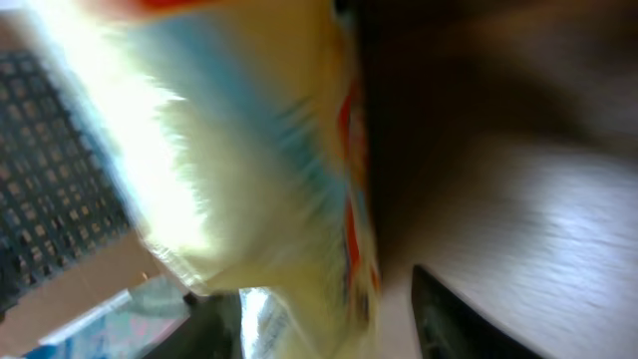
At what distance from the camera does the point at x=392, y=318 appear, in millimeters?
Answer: 197 millimeters.
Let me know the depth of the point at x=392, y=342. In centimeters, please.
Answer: 20.9 centimeters.
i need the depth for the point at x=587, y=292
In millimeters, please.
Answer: 107 millimeters.
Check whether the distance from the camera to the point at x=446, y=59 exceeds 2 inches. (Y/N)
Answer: Y.
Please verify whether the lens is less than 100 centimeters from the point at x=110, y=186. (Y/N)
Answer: Y.
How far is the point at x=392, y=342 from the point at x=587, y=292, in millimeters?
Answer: 129 millimeters.
